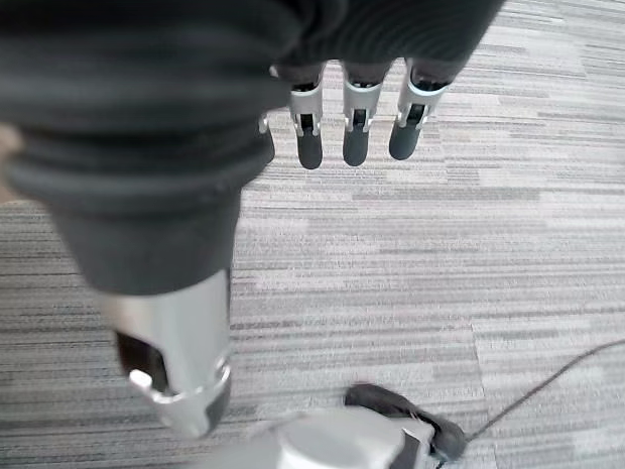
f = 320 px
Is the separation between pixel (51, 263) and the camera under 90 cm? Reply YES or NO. YES
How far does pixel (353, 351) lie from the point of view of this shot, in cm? 52.4 cm
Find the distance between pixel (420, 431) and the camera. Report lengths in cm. 37.9 cm
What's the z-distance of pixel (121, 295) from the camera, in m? 0.065 m
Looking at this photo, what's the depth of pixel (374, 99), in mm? 158 mm
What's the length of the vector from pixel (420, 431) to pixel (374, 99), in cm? 38.6 cm
